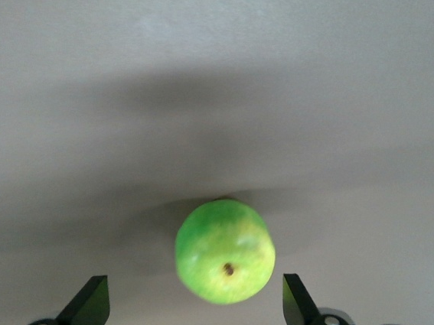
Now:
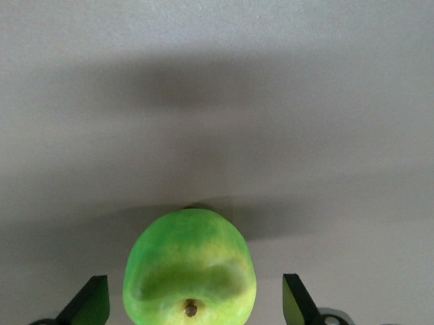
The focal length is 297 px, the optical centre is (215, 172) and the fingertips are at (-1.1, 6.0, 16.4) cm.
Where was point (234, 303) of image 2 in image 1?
[260, 264]
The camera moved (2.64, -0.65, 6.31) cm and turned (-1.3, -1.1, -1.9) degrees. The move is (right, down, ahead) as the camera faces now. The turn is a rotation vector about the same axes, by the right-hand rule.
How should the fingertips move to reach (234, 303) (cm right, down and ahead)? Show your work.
In image 1: (260, 264)
Lens distortion: small
Corrected for the turn = (260, 264) rotated by (1.3, 1.1, 1.9) degrees = (263, 258)
Disparity in y = 258 − 303 = -45 px
Pixels from centre = 258 − 172 = 86 px
Depth = (focal length × move down − pixels from centre × move ahead) ÷ disparity = (297 × (-0.65) − 86 × 6.31) ÷ (-45) = (-193.05 − 542.66) ÷ (-45) = -735.71 ÷ (-45) = 16.3 cm
Right of the camera = (x − centre x) × depth ÷ focal length = (234 − 215) × 16.3 ÷ 297 = 1.0 cm
Down from the camera = (y − centre y) × depth ÷ focal length = (303 − 172) × 16.3 ÷ 297 = 7.2 cm
From the fingertips = (right, down, depth) − fingertips = (1.0, 7.2, 16.3) − (-1.1, 6.0, 16.4) = (2.1, 1.2, -0.1) cm
Would the fingertips close on that exact spot? maybe
